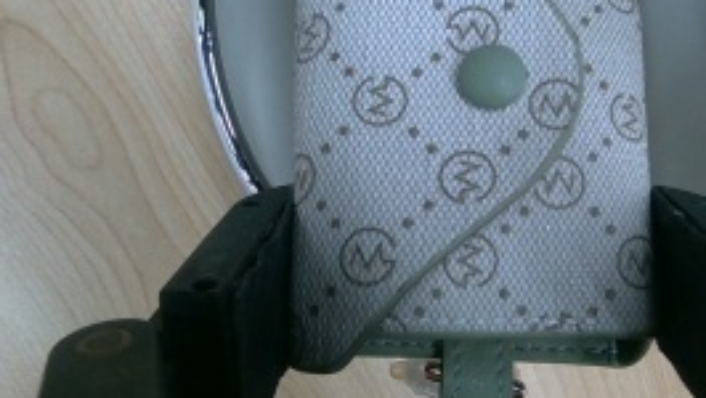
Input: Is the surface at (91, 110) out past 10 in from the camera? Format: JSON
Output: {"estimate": false}
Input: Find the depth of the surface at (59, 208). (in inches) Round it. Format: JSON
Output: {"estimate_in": 7}
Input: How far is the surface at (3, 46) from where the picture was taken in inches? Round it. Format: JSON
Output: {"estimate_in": 7}
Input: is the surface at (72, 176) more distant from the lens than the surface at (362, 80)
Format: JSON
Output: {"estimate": true}
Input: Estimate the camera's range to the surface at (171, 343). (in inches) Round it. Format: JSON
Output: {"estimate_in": 3}
